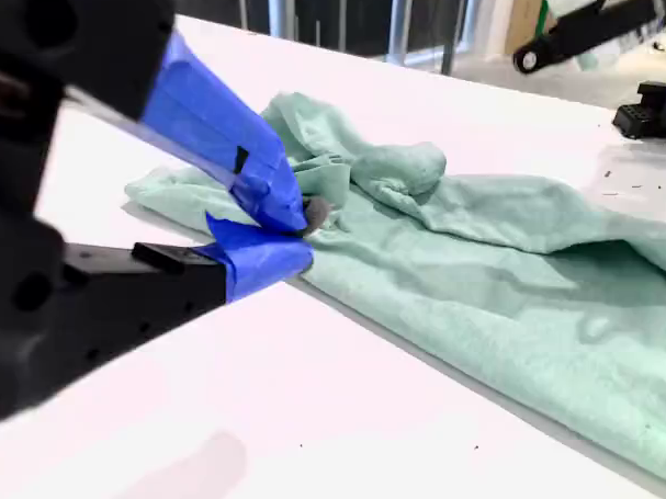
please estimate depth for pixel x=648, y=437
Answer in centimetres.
9.9 centimetres
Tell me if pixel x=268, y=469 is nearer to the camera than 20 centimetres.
Yes
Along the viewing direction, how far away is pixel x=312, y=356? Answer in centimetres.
12.7 centimetres
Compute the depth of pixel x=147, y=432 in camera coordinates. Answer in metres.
0.108 metres
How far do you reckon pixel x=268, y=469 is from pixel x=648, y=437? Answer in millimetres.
90 millimetres
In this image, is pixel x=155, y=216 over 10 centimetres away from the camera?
Yes
